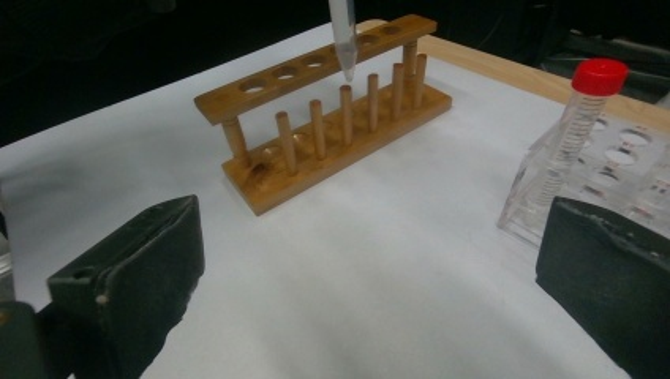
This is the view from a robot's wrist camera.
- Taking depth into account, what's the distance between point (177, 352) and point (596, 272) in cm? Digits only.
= 22.3
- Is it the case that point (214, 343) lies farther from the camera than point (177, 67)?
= No
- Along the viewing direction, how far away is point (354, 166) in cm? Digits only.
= 32.4
